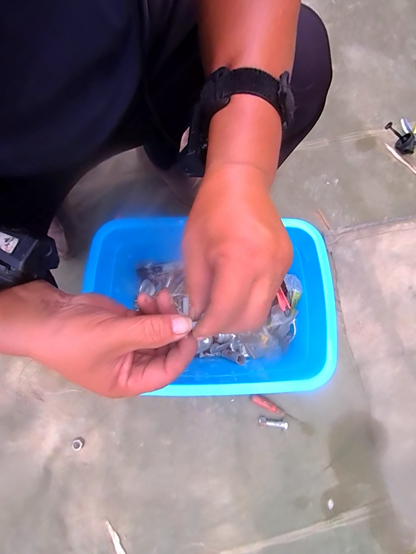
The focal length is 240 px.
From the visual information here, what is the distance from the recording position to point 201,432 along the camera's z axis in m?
0.54

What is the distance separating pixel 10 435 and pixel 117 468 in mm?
236

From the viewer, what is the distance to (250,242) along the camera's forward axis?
156 millimetres

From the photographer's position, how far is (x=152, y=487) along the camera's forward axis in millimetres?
510

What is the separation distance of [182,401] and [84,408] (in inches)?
8.30

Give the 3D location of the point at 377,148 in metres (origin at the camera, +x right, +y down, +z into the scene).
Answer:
(0.485, -0.367, 0.698)

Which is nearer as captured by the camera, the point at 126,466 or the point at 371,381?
the point at 126,466

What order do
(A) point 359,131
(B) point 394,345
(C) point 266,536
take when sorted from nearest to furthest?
(C) point 266,536
(B) point 394,345
(A) point 359,131

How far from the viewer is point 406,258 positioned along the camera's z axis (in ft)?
2.06

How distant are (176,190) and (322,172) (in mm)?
408

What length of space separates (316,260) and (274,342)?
0.19m

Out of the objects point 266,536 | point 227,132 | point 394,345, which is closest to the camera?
point 227,132

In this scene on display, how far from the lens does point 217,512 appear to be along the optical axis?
49.6cm

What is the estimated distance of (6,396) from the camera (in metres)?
0.54

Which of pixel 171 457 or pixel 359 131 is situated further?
pixel 359 131

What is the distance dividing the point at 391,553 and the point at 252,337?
51.1cm

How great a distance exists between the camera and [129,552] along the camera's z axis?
48.5cm

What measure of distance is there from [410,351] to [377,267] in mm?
213

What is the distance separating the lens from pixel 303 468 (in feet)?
1.72

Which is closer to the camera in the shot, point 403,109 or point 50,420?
point 50,420

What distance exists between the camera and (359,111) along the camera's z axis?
0.73 meters

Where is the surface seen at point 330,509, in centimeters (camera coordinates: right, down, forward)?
(25.6, 48.7, 51.1)

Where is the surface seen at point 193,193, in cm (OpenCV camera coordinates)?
(-3.7, -21.1, 61.9)
